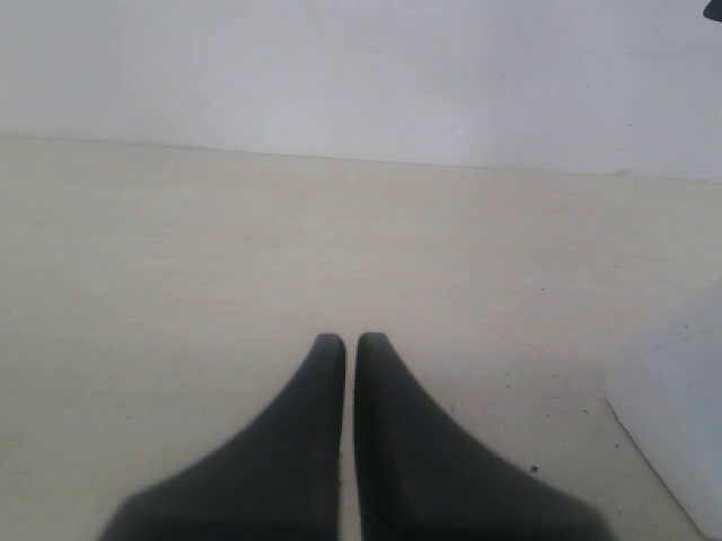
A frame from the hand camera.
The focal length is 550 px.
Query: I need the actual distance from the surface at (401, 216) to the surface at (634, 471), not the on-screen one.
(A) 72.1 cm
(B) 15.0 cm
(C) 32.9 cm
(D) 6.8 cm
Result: (C) 32.9 cm
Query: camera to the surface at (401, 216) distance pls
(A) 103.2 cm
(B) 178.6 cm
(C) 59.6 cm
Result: (C) 59.6 cm
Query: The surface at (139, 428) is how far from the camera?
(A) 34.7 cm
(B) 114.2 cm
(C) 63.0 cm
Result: (A) 34.7 cm
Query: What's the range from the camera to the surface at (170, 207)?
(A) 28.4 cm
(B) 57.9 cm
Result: (B) 57.9 cm
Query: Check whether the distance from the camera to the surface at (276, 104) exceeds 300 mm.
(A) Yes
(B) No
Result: (A) Yes
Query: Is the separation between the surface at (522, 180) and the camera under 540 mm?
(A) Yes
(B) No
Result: (B) No
